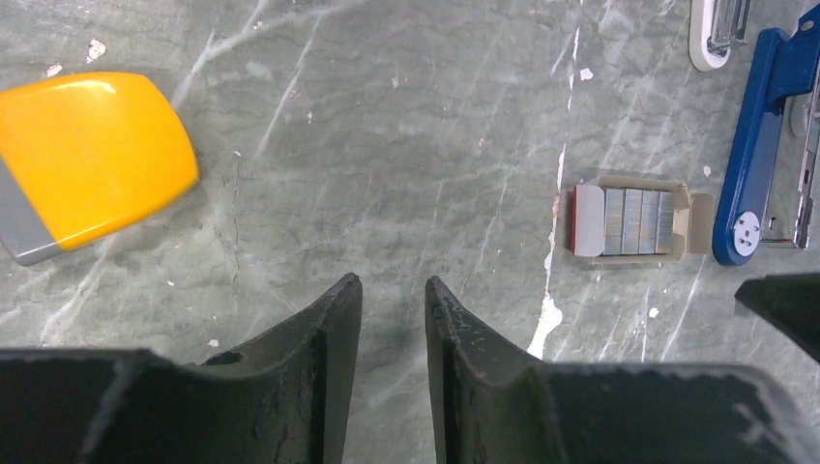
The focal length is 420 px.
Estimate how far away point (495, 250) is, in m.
0.195
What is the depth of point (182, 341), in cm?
14.4
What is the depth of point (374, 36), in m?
0.165
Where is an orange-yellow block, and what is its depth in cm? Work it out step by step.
Position in the image: (92, 155)
Opposite edges: (67, 75), (107, 233)
Apparent size = sqrt((107 - 67)^2 + (233 - 75)^2) = 163 px
True size: about 4.4 cm
Depth = focal length * true size / apparent size = 420 * 4.4 / 163 = 11.3 cm
